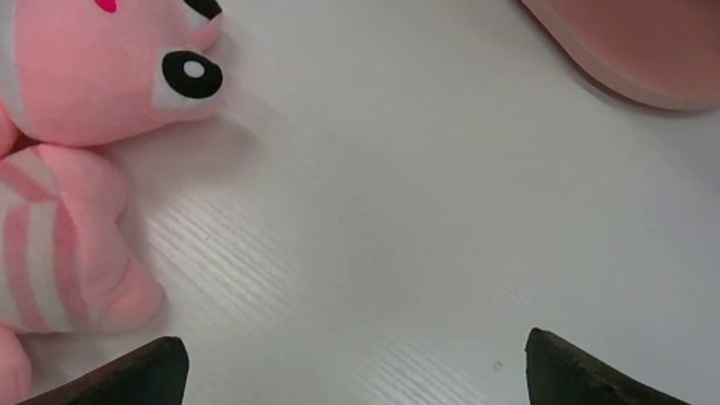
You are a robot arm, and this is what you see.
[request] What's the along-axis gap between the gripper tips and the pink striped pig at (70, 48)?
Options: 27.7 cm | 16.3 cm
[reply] 16.3 cm
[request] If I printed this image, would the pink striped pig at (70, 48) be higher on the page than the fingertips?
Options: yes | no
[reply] yes
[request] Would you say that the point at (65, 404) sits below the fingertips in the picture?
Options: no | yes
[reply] yes
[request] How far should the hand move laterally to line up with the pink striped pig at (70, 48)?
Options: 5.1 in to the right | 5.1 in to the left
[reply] 5.1 in to the left
